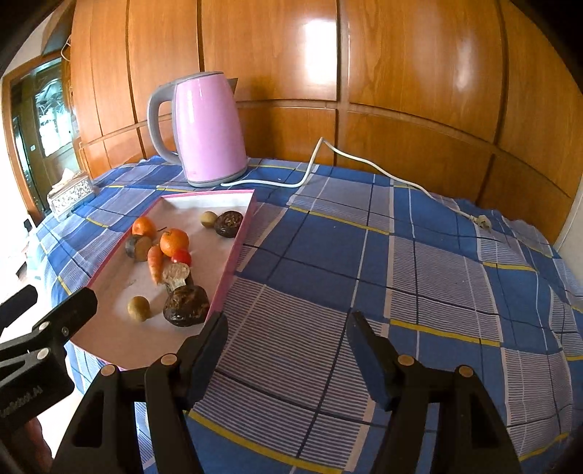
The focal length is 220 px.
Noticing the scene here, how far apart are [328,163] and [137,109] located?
0.753m

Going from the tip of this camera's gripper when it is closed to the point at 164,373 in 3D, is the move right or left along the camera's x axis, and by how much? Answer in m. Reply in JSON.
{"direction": "left", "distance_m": 0.044}

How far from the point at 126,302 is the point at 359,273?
29.1 cm

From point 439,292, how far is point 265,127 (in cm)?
52.9

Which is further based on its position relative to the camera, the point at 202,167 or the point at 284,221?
the point at 202,167

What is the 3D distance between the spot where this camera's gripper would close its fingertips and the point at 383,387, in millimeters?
74

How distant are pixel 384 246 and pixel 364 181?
0.660 feet

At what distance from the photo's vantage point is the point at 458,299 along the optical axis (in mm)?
223

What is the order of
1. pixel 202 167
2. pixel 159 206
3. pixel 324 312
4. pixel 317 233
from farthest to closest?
pixel 202 167 → pixel 159 206 → pixel 317 233 → pixel 324 312

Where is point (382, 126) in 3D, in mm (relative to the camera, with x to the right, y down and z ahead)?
(213, -285, 410)

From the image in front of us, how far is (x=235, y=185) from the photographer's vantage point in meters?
0.426

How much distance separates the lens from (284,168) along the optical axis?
48.6 cm

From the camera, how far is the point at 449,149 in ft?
1.208

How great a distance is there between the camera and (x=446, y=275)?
0.254m

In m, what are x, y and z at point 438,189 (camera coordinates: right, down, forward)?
(0.369, -0.158, 0.437)

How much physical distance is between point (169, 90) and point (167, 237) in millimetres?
315

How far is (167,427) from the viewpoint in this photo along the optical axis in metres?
0.041

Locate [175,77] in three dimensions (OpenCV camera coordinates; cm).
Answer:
(-34.5, -54.6, 46.8)

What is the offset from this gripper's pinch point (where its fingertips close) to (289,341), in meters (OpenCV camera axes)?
(0.002, 0.044, 0.066)

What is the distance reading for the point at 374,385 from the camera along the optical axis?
70 millimetres

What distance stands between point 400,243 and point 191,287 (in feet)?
0.941

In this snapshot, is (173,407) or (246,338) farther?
(246,338)

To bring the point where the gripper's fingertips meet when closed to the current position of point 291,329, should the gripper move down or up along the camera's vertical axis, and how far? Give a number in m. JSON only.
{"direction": "down", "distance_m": 0.035}

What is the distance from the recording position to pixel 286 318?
0.705ft

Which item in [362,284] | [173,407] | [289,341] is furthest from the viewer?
[362,284]

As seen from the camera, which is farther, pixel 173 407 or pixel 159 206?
pixel 159 206

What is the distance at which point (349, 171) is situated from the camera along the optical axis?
46.9cm
